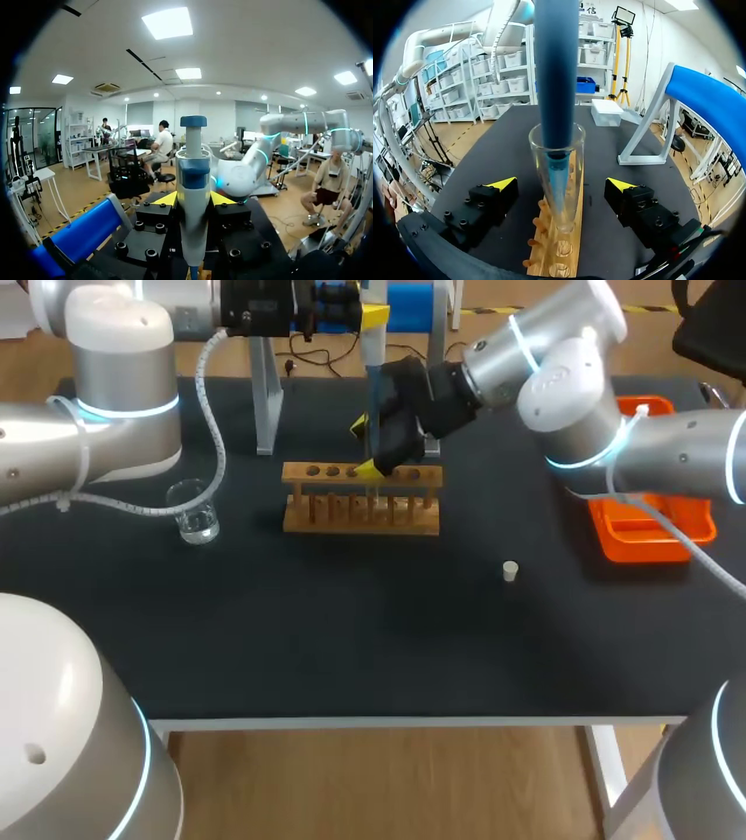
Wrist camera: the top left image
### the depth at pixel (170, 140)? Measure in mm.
That's 2410 millimeters.

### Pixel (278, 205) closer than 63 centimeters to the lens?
nope

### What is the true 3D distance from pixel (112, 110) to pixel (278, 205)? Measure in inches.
Roughly 267.0 inches.

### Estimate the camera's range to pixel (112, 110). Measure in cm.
It's 485.5 centimeters away.

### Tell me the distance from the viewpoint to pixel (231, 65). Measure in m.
Maybe 2.261 meters.

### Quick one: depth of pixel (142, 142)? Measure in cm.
Approximately 417.0 centimeters.

